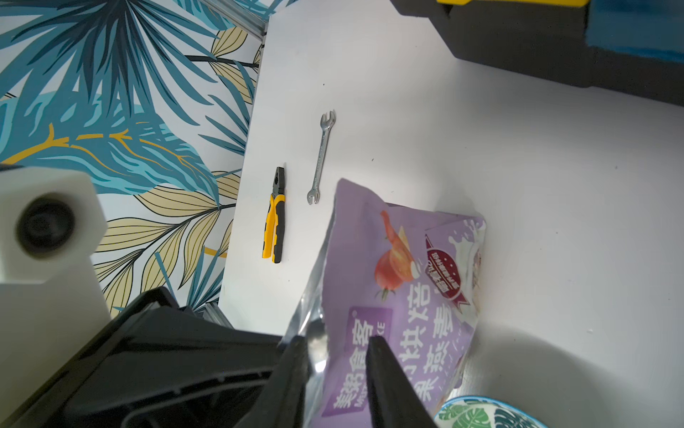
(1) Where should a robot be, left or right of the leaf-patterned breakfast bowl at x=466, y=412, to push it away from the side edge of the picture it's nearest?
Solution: right
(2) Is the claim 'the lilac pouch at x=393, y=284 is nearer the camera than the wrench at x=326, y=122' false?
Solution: no
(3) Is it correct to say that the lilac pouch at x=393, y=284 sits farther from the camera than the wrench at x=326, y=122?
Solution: no
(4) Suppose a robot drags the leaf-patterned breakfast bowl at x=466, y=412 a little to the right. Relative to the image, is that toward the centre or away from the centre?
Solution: away from the centre
